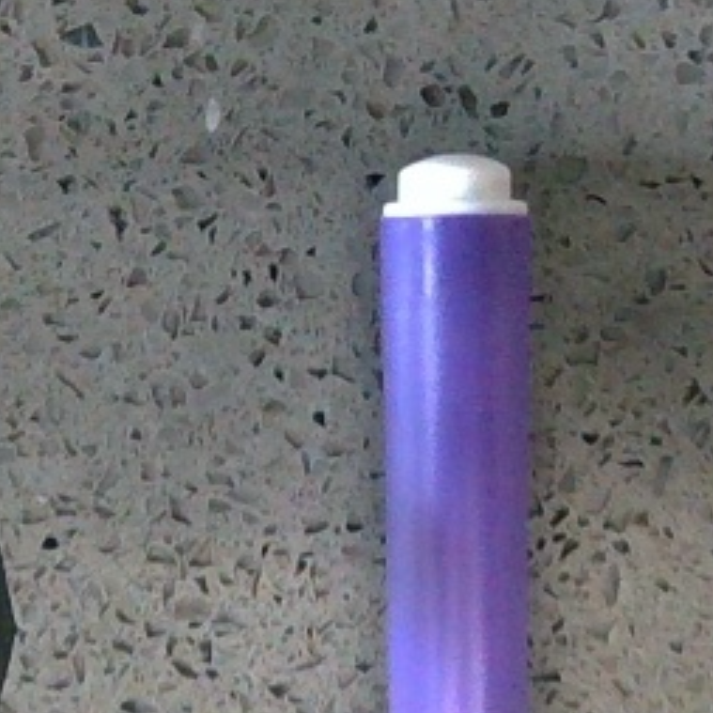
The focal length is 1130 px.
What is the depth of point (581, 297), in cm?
12.7
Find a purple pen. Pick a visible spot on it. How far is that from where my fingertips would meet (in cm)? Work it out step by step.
Where the fingertips would meet: pixel (451, 594), depth ~ 10.2 cm
Purple pen: pixel (455, 229), depth ~ 11.3 cm
Forward = object depth - fingertip depth = 11.3 - 10.2 = 1.1 cm
Right of the fingertips ~ 0.1 cm
Down from the fingertips ~ -3.4 cm
Total distance = sqrt(forward**2 + right**2 + down**2) = sqrt(1.1**2 + 0.1**2 + (-3.4)**2) = 3.6 cm
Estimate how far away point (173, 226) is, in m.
0.126
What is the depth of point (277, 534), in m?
0.129
